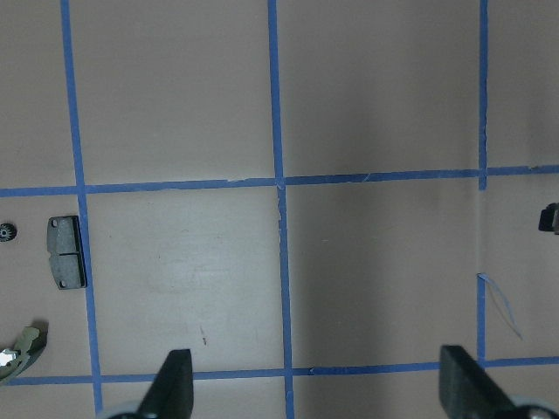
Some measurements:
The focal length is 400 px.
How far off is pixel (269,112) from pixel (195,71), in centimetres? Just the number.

9.9

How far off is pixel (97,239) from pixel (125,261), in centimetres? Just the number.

4.3

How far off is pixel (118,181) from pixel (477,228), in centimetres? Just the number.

43.8

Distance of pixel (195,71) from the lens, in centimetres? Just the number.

47.5

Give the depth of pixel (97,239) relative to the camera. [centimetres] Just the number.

49.4

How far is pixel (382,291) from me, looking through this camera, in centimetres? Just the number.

49.9

